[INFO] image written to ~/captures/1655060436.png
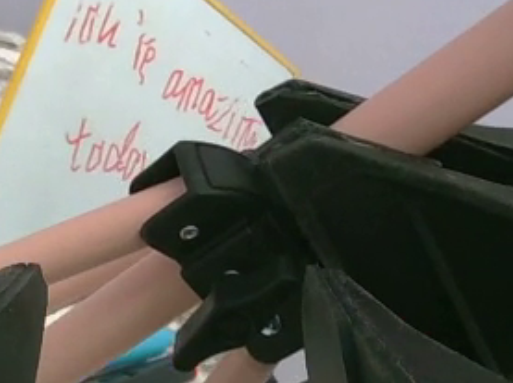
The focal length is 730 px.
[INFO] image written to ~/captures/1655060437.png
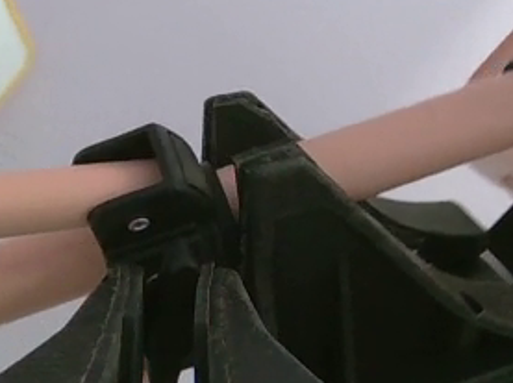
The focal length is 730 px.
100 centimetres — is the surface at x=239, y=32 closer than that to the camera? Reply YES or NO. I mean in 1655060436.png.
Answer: YES
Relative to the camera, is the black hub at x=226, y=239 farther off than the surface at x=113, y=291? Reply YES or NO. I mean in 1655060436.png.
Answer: NO
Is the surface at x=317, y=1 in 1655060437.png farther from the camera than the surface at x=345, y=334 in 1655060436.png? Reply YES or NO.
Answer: YES
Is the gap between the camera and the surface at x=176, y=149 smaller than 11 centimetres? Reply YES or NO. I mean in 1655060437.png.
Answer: NO
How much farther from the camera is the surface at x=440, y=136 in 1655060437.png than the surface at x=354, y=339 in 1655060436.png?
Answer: 7 centimetres
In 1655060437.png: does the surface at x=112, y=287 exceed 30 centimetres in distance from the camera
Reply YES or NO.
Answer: NO
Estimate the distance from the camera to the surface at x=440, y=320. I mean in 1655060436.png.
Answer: 18 centimetres
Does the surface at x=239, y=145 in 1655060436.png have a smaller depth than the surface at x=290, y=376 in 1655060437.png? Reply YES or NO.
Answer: NO
